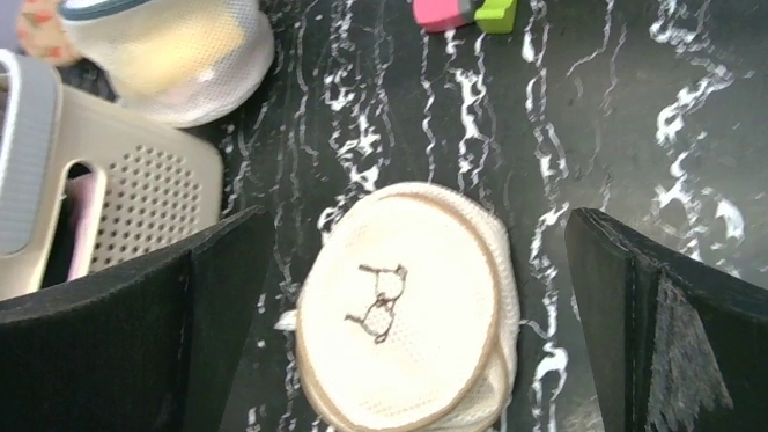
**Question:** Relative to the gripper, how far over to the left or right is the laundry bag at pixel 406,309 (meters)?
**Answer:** Left 0.018 m.

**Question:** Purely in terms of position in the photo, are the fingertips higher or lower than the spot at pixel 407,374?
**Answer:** Higher.

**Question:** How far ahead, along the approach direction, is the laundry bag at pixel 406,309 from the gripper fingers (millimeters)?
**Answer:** 62 mm.

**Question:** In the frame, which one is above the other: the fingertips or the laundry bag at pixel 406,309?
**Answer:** The fingertips.

